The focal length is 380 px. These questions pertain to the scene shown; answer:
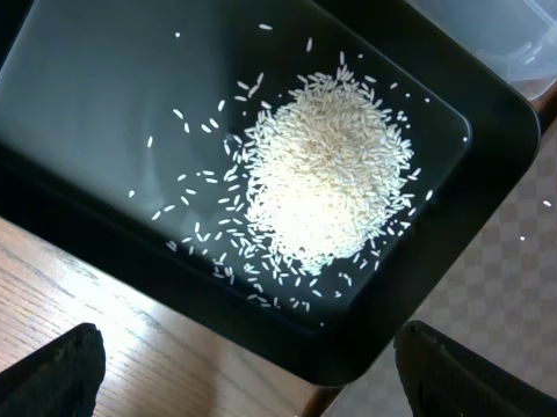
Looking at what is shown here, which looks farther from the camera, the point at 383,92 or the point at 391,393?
the point at 391,393

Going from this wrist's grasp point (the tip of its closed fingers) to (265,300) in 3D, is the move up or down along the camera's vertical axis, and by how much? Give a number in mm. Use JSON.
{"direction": "down", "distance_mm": 25}

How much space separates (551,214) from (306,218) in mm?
158

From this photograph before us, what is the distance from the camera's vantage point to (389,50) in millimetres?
210

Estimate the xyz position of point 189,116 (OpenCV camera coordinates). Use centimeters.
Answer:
(-5.0, -5.1, 20.7)

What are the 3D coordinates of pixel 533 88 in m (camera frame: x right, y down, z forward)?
(0.143, -0.068, 0.222)

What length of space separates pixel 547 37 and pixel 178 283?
0.812ft

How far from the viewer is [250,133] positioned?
21.4cm

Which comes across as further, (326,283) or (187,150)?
(326,283)

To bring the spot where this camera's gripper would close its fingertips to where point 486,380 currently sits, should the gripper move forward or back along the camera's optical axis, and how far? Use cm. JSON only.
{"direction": "back", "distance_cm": 3.1}

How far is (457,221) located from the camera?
0.226 m

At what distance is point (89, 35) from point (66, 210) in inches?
3.81

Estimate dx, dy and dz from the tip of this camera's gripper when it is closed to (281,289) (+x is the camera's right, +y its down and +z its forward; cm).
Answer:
(1.0, 1.8, 14.7)

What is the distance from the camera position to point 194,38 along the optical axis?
19.8 cm

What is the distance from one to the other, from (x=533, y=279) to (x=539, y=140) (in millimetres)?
113

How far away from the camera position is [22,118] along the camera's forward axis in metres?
0.196

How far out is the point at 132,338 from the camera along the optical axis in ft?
0.789

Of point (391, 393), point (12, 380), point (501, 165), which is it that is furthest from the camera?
point (391, 393)

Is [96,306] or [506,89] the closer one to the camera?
[506,89]

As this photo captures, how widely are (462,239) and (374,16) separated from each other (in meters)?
0.129

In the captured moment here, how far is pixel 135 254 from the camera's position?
214 millimetres

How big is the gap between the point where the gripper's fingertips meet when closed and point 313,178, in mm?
143

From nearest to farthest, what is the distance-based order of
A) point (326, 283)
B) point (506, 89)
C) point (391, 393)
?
point (506, 89)
point (326, 283)
point (391, 393)

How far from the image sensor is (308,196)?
22.7 centimetres

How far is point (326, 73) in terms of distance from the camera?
21.2cm

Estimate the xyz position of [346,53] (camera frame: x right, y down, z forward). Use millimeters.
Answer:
(37, -85, 211)
